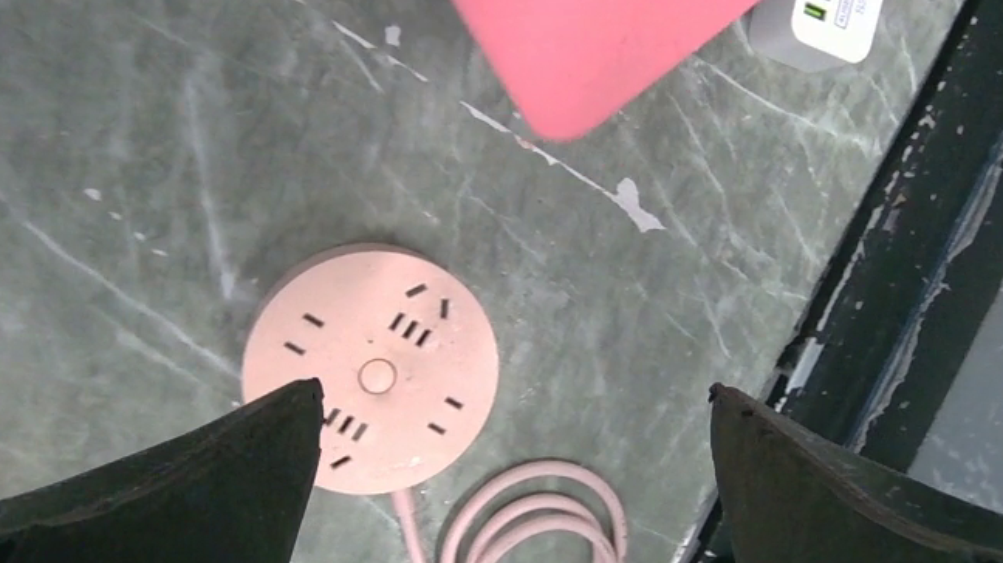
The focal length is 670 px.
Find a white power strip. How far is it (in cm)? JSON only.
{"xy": [814, 19], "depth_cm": 30.3}
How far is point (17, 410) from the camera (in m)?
0.25
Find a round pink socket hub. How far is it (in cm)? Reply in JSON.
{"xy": [372, 324], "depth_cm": 26.1}
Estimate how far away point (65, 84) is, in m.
0.24
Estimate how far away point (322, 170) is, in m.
0.27
